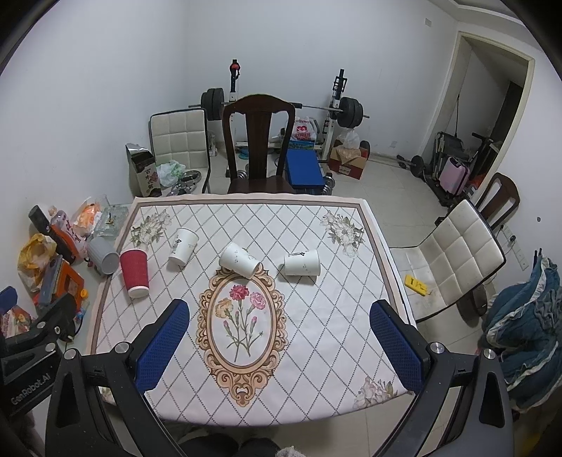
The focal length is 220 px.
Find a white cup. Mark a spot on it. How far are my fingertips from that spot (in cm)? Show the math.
Where the fingertips would meet: pixel (281, 298), depth ≈ 12.9 cm
White cup: pixel (240, 260), depth ≈ 52.3 cm
Forward = object depth - fingertip depth = 52.3 - 12.9 = 39.4 cm
Right of the fingertips ≈ -9.9 cm
Down from the fingertips ≈ 1.8 cm
Total distance = √(forward² + right² + down²) = √(39.4² + (-9.9)² + 1.8²) = 40.7 cm
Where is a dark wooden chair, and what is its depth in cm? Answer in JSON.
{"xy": [258, 144], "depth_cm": 120.7}
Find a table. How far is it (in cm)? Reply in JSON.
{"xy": [316, 334], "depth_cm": 47.8}
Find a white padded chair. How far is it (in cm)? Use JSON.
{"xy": [453, 260], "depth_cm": 83.0}
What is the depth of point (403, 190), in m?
2.20
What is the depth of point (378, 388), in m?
0.39
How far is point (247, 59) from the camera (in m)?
1.54
